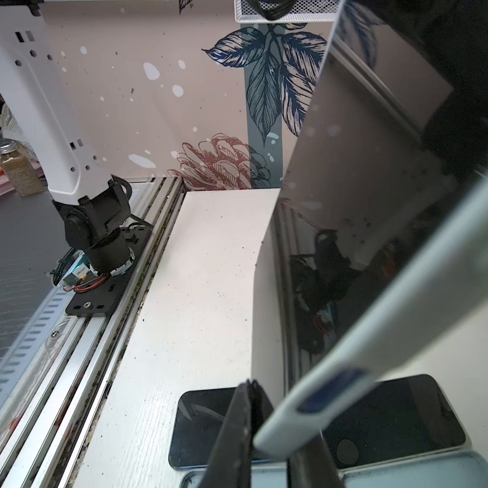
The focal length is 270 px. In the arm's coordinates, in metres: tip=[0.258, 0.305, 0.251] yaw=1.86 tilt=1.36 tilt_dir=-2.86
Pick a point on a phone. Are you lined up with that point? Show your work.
Phone: at (400, 422)
Where the gripper would land if lowered vertically: below the image
Error right in the image ≈ 0.146 m
Error up in the image ≈ 0.071 m
Image right, in the arm's axes = (cos(yaw), sin(yaw)) = (cos(1.86), sin(1.86)) = (-0.285, 0.958)
Image up, in the arm's axes = (-sin(yaw), cos(yaw)) = (-0.958, -0.285)
Move = error right × image right + error up × image up = 0.146 × (-0.285, 0.958) + 0.071 × (-0.958, -0.285) = (-0.110, 0.120) m
Target = tip + move = (0.258, 0.305) + (-0.110, 0.120) = (0.148, 0.425) m
Length of the move = √((-0.110)² + 0.120²) = 0.163 m
Lined up (within 0.02 m)? 0.163 ≥ 0.02, so no
